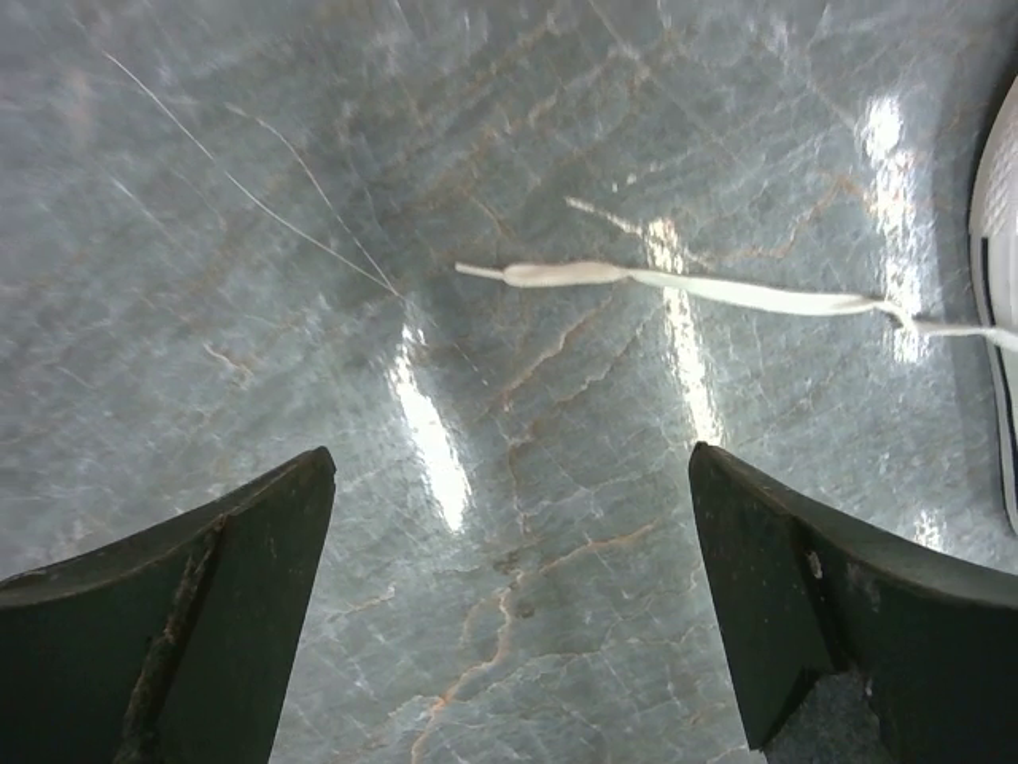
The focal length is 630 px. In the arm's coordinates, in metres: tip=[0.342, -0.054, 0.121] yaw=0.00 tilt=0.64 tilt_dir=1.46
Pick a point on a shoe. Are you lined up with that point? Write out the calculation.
Shoe: at (994, 194)
Going straight down, the gripper lands at: (492, 365)
Gap right in the picture ≈ 0.198 m
Gap up in the picture ≈ 0.068 m
Picture right, in the arm's axes = (cos(yaw), sin(yaw)) = (cos(0.00), sin(0.00)) = (1.000, 0.000)
Picture up, in the arm's axes = (-sin(yaw), cos(yaw)) = (0.000, 1.000)
Move = gap right × picture right + gap up × picture up = 0.198 × (1.000, 0.000) + 0.068 × (0.000, 1.000) = (0.198, 0.068) m
New position = tip + move = (0.342, -0.054) + (0.198, 0.068) = (0.540, 0.014) m
Length of the move = √(0.198² + 0.068²) = 0.209 m
Lined up (within 0.02 m)? 0.209 ≥ 0.02, so no
